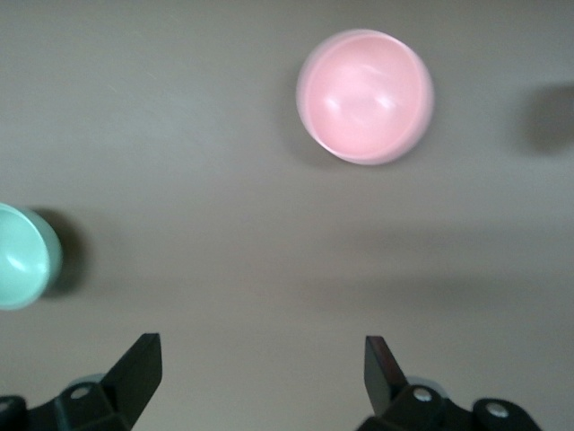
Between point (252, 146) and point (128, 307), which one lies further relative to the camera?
point (128, 307)

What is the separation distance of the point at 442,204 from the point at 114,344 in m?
0.494

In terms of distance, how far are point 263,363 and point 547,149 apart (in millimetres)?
451

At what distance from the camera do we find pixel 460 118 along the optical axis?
41.4 centimetres

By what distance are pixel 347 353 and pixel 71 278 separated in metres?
0.405

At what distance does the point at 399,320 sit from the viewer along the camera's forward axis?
1.487ft

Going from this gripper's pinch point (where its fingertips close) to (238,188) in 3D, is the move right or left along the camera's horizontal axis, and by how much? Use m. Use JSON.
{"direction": "left", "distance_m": 0.056}

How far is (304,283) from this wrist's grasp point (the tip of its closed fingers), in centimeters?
29.9

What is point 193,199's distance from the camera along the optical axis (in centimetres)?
46.2

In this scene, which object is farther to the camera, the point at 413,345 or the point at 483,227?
the point at 413,345

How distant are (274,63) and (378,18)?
0.436 feet

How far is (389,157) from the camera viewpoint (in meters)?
0.429

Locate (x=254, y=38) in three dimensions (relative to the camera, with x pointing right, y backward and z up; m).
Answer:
(-0.043, -0.427, 0.221)

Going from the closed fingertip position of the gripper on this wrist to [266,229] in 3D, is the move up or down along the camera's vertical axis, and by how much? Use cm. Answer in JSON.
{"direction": "up", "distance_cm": 4.3}

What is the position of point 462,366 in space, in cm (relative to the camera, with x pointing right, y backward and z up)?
(22.8, -45.3, -19.7)

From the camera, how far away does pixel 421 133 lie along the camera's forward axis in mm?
421

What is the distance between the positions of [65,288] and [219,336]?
235mm

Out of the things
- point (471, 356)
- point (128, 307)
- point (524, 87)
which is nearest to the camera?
point (524, 87)

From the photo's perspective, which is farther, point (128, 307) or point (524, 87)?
point (128, 307)

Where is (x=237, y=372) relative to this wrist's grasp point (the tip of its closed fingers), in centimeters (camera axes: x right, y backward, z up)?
(-6.3, -32.4, -15.9)

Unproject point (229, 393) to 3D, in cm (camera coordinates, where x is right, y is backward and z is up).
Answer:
(-8.6, -49.4, -25.3)

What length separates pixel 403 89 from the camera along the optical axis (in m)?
0.396

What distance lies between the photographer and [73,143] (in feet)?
1.539

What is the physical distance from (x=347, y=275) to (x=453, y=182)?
0.573ft

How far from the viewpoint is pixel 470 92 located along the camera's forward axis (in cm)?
41.0

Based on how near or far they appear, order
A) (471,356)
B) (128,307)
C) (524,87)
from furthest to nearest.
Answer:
(128,307)
(471,356)
(524,87)

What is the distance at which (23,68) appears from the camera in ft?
1.517
